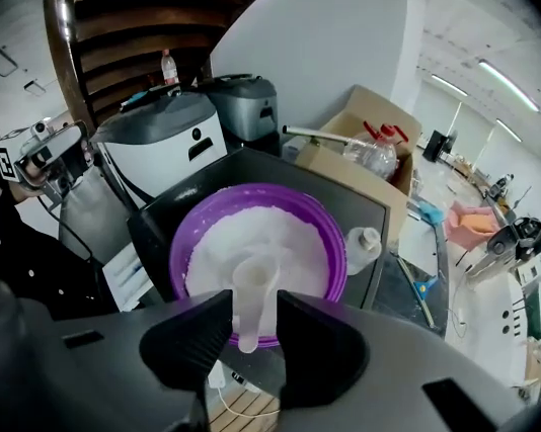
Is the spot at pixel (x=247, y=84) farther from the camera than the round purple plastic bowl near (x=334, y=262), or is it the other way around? The spot at pixel (x=247, y=84).
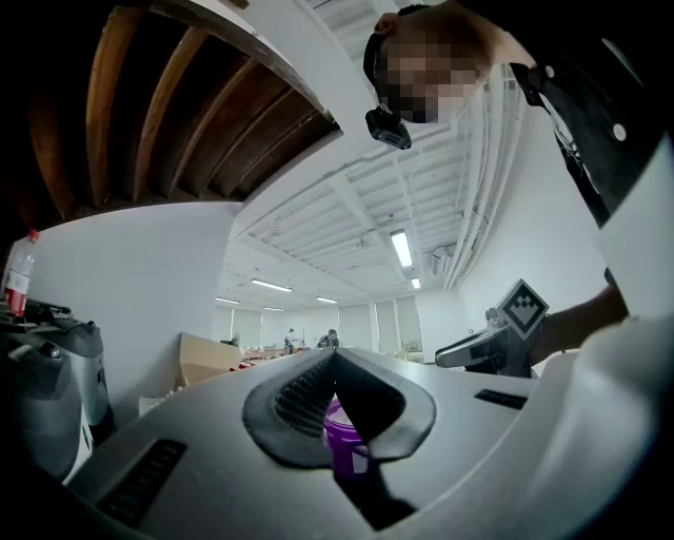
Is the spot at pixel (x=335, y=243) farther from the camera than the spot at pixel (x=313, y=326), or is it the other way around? The spot at pixel (x=313, y=326).
